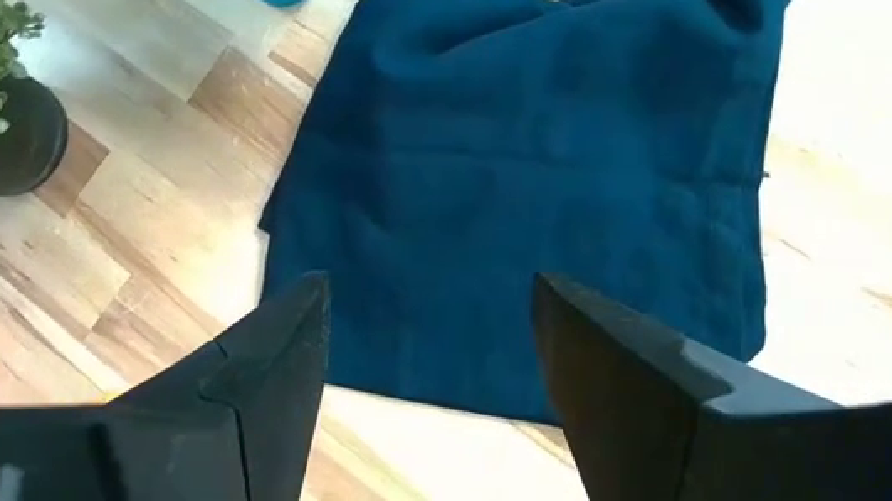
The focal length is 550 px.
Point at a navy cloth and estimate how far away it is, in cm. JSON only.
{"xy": [533, 137], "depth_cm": 25.2}
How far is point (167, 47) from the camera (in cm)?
29.1
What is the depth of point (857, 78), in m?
0.250
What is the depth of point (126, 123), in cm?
28.9
